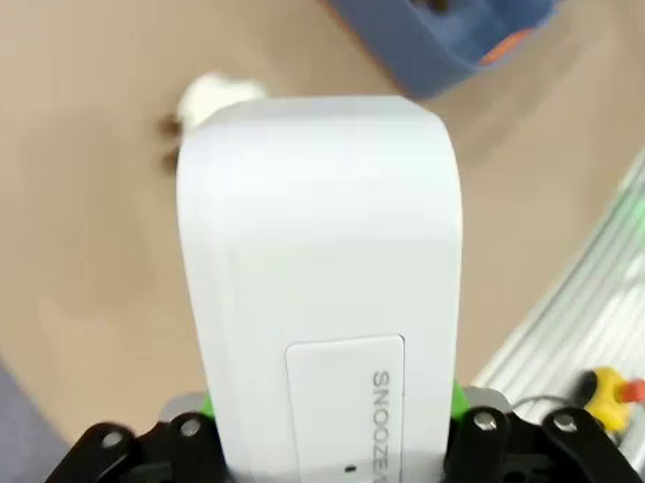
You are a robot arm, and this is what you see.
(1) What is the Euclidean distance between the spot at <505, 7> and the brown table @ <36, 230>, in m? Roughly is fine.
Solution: I'd say 0.54 m.
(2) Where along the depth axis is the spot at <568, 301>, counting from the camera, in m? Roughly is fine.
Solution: The depth is 0.71 m.
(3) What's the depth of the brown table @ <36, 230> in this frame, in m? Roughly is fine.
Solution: 0.36 m, roughly.
